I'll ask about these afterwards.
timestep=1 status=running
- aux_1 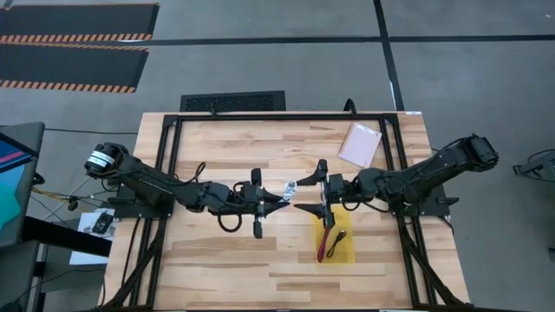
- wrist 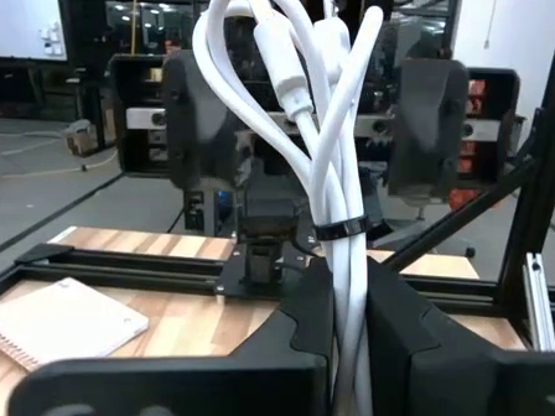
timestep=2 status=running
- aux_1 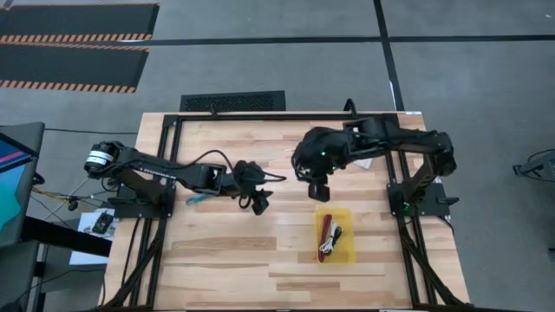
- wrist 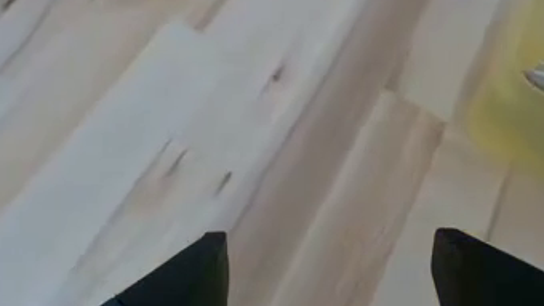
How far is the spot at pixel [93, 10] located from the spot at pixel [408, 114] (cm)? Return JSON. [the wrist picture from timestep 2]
{"result_cm": 19.8}
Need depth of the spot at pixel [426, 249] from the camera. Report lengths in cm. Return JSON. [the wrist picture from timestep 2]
{"result_cm": 27.4}
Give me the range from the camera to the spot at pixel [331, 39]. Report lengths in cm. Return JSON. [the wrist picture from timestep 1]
{"result_cm": 11.2}
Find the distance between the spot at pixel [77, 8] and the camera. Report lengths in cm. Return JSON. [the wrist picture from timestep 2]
{"result_cm": 30.8}
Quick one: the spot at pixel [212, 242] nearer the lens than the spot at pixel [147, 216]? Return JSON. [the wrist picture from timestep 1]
{"result": true}
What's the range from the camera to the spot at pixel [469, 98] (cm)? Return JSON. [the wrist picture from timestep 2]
{"result_cm": 32.6}
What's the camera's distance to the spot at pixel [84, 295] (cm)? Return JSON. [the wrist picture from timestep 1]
{"result_cm": 57.5}
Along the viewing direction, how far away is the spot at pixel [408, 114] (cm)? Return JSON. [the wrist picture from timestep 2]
{"result_cm": 31.2}
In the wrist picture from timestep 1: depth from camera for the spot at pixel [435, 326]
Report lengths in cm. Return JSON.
{"result_cm": 6.6}
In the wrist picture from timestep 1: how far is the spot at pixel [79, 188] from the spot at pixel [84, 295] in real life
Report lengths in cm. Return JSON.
{"result_cm": 317.6}
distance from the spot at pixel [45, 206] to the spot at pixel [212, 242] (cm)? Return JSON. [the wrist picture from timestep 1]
{"result_cm": 280.4}
